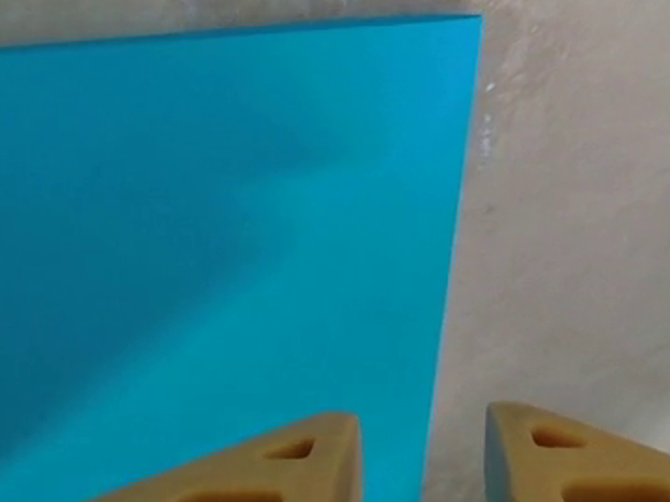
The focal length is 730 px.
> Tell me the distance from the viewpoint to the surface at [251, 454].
0.082m.
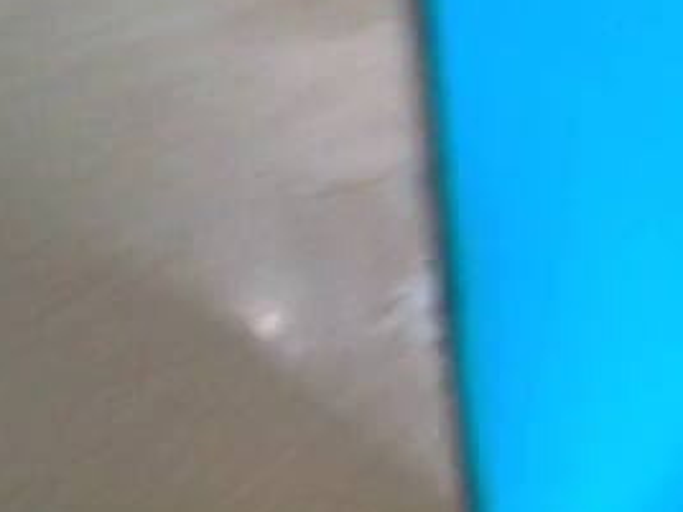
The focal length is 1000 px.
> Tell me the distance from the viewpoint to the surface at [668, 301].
0.100m.
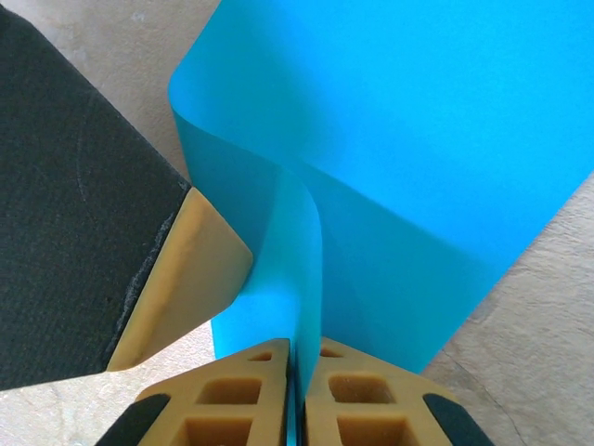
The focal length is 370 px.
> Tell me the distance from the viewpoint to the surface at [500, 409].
0.077m.
